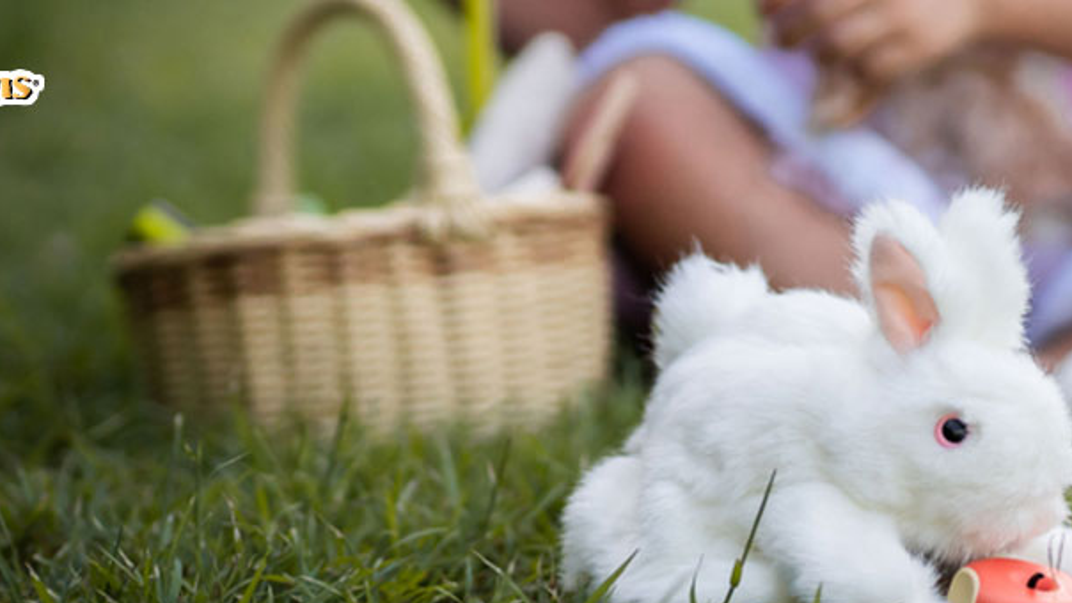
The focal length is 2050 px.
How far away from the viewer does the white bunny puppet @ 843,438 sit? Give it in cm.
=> 82.1 cm
